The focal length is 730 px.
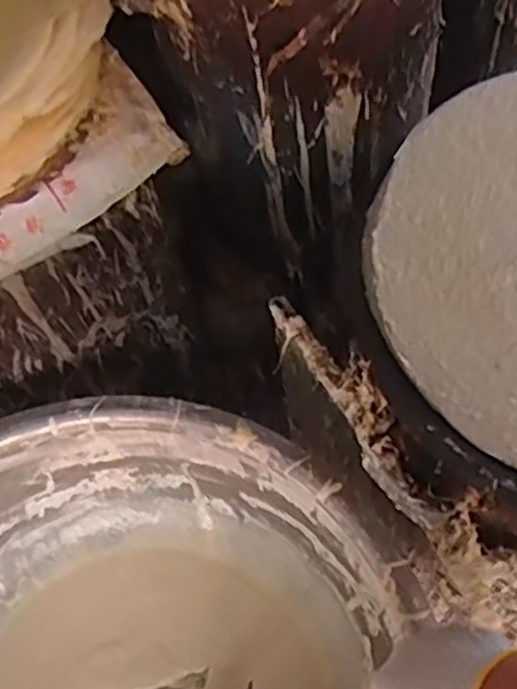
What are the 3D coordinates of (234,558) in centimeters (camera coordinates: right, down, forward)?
(-2.5, 23.4, 78.1)

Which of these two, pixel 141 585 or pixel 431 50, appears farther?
pixel 431 50

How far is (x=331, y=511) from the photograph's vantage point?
62.5 cm

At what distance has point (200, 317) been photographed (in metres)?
1.312

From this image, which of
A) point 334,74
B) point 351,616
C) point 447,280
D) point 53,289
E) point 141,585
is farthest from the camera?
point 53,289

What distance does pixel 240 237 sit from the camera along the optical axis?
1248mm

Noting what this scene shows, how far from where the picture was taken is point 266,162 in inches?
40.02

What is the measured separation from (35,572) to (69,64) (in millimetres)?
554

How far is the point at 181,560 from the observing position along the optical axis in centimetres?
79.0

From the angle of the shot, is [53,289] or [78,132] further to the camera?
[53,289]

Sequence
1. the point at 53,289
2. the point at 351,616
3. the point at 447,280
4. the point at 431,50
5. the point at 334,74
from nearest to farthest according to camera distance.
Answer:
the point at 447,280, the point at 351,616, the point at 334,74, the point at 431,50, the point at 53,289

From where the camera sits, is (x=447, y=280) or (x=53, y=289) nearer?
(x=447, y=280)

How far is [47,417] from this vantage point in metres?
0.689

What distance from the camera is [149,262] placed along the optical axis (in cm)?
112.3

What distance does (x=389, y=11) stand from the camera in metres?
0.837

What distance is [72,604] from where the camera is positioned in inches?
30.58

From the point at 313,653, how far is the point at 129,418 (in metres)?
0.314

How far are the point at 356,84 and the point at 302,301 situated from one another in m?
0.468

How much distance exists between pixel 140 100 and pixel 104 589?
59.5 centimetres

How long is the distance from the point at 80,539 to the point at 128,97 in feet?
1.788

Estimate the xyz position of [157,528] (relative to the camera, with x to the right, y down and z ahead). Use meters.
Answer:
(-0.111, 0.205, 0.804)

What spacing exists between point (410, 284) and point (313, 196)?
57.6 cm

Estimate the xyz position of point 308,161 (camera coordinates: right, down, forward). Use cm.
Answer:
(7.0, -24.6, 100.6)
